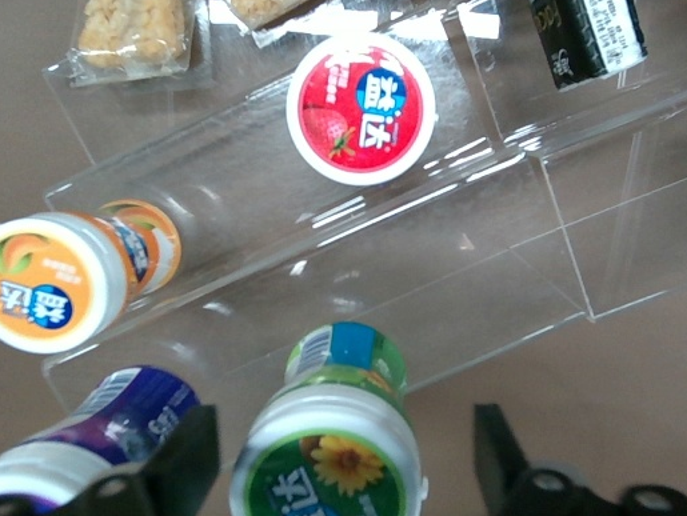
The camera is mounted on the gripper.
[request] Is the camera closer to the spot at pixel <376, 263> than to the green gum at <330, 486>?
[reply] nope
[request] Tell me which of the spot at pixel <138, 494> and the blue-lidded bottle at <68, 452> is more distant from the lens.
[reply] the blue-lidded bottle at <68, 452>
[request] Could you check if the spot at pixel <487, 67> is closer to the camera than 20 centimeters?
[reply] nope
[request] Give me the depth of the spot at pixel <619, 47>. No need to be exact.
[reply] 20 centimeters
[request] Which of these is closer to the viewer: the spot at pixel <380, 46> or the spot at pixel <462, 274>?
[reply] the spot at pixel <380, 46>
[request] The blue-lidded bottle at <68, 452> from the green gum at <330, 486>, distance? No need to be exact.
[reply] 8 centimeters
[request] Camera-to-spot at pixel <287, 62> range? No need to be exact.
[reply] 34 centimeters
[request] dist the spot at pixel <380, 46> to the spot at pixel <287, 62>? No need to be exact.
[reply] 18 centimeters
